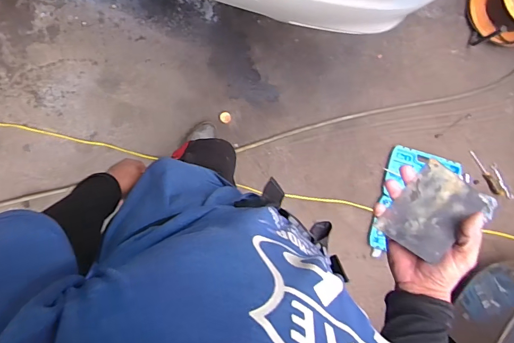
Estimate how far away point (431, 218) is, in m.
0.479
